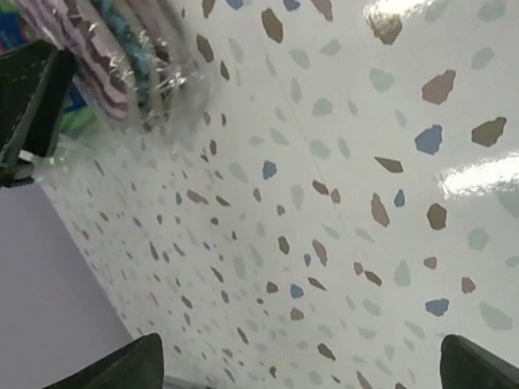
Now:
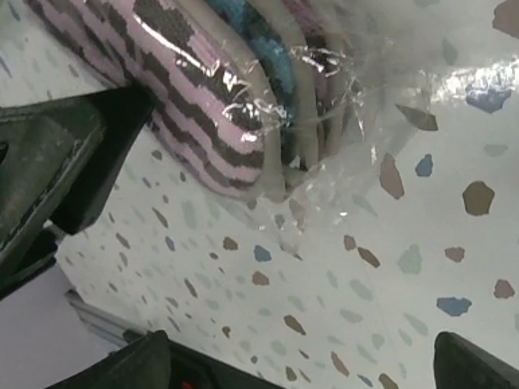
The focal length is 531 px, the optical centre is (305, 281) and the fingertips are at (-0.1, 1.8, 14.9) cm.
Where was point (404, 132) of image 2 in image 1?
[382, 176]
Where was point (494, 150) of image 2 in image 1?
[439, 179]
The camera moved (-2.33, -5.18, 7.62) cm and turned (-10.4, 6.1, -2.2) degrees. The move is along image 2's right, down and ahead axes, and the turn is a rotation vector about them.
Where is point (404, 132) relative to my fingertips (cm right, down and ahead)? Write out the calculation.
In image 1: (382, 176)
Lens distortion: small
Corrected for the turn = (382, 176) rotated by (10.4, -6.1, 2.2) degrees = (333, 75)
Parallax in x = 333 − 404 = -71 px
Pixels from centre = 333 − 305 = 28 px
Depth = (focal length × move right − pixels from centre × move ahead) ÷ parallax = (531 × (-2.33) − 28 × 7.62) ÷ (-71) = (-1237.23 − 213.36) ÷ (-71) = -1450.59 ÷ (-71) = 20.4 cm
Right of the camera = (x − centre x) × depth ÷ focal length = (404 − 305) × 20.4 ÷ 531 = 3.8 cm
Down from the camera = (y − centre y) × depth ÷ focal length = (132 − 281) × 20.4 ÷ 531 = -5.7 cm
Offset = (right, down, depth) − fingertips = (3.8, -5.7, 20.4) − (-0.1, 1.8, 14.9) = (3.9, -7.5, 5.5) cm
Between the fingers? no
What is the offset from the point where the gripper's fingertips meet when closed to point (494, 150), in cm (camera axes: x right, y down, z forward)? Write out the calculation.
In image 1: (439, 179)
Lens distortion: small
Corrected for the turn = (439, 179) rotated by (10.4, -6.1, 2.2) degrees = (391, 82)
Parallax in x = 391 − 494 = -103 px
Pixels from centre = 391 − 305 = 86 px
Depth = (focal length × move right − pixels from centre × move ahead) ÷ parallax = (531 × (-2.33) − 86 × 7.62) ÷ (-103) = (-1237.23 − 655.32) ÷ (-103) = -1892.55 ÷ (-103) = 18.4 cm
Right of the camera = (x − centre x) × depth ÷ focal length = (494 − 305) × 18.4 ÷ 531 = 6.5 cm
Down from the camera = (y − centre y) × depth ÷ focal length = (150 − 281) × 18.4 ÷ 531 = -4.5 cm
Offset = (right, down, depth) − fingertips = (6.5, -4.5, 18.4) − (-0.1, 1.8, 14.9) = (6.6, -6.3, 3.5) cm
Between the fingers? no
